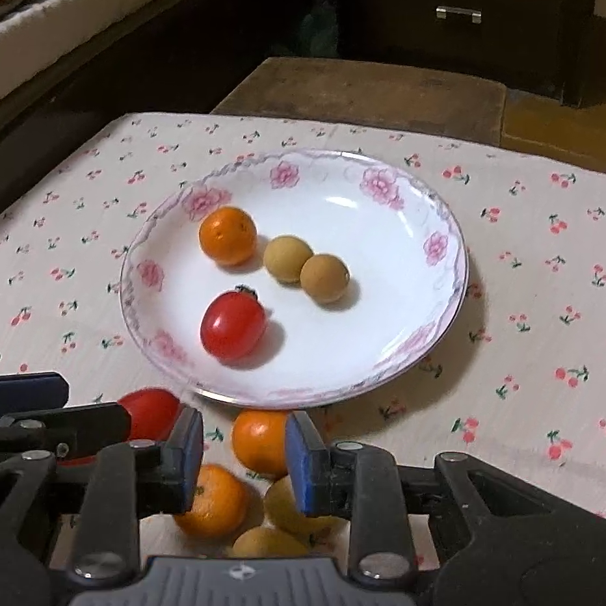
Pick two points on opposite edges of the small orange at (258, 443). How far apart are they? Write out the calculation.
Physical span ≈ 2.8 cm
Edge pixels: (257, 474), (261, 410)
Span in the image = √((261 - 257)² + (474 - 410)²) = 64 px
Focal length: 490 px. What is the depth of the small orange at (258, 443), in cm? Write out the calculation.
Depth = focal length · physical span / span in the image = 490 · 2.8 / 64 = 21.4 cm
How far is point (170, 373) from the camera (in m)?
0.21
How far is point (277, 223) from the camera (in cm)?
30.4
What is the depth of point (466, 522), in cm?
6.4
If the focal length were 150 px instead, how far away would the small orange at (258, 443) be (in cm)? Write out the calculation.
Depth = focal length · physical span / span in the image = 150 · 2.8 / 64 = 6.6 cm
